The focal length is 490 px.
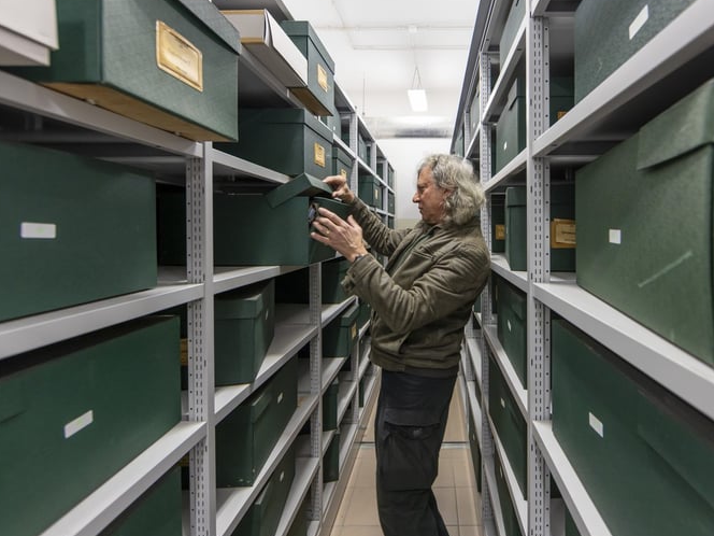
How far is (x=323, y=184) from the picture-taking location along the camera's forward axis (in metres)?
1.71

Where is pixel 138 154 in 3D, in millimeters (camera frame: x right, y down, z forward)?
(-494, -257, 1164)

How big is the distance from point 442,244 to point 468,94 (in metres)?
1.76

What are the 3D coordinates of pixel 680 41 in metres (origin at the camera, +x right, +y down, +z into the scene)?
(0.33, -0.23, 0.49)

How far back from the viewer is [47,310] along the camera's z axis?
2.40 feet

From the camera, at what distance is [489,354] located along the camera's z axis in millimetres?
2161

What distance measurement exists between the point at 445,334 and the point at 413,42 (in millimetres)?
4174

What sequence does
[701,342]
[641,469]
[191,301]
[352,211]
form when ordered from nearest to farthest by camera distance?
[701,342], [641,469], [191,301], [352,211]

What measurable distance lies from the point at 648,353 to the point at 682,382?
0.25ft

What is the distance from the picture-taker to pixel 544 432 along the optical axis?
44.4 inches

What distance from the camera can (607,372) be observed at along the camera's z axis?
77 centimetres

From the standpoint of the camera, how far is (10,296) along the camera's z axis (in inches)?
26.2

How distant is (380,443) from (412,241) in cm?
75

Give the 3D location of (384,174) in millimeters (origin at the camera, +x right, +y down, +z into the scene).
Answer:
(307, -1007, 5354)

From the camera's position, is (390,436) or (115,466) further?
(390,436)

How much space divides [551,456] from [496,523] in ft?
3.88

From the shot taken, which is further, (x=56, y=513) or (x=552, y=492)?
(x=552, y=492)

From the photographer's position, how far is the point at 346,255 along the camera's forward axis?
1.62 metres

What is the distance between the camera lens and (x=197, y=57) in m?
0.91

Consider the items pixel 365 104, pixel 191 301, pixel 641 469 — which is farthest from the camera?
pixel 365 104

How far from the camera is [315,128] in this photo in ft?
5.96

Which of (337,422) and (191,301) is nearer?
(191,301)

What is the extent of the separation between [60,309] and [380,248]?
1.57 metres
